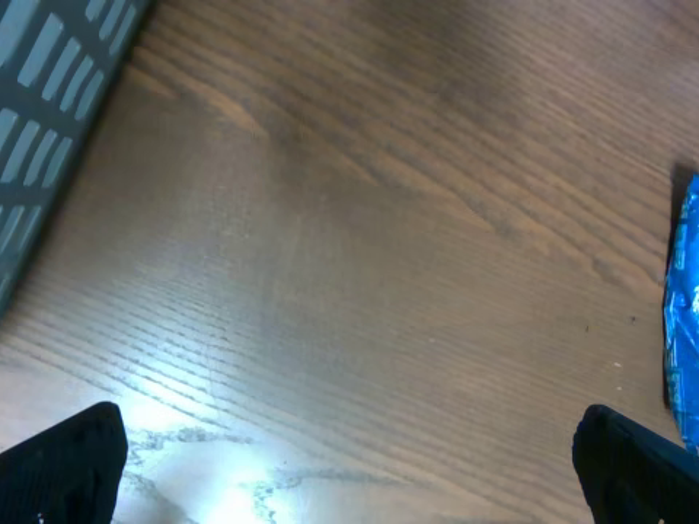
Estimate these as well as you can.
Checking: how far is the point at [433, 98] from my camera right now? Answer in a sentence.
Measured from the camera, the point at [433, 98] is 31.0 cm away.
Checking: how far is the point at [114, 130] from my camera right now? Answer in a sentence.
Measured from the camera, the point at [114, 130] is 27.3 cm away.
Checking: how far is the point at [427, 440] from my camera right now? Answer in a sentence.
Measured from the camera, the point at [427, 440] is 32.2 cm away.
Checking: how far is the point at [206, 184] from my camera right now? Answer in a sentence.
Measured from the camera, the point at [206, 184] is 28.5 cm away.
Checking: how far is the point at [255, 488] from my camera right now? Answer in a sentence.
Measured from the camera, the point at [255, 488] is 30.1 cm away.
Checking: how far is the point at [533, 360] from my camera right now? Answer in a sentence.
Measured from the camera, the point at [533, 360] is 33.5 cm away.
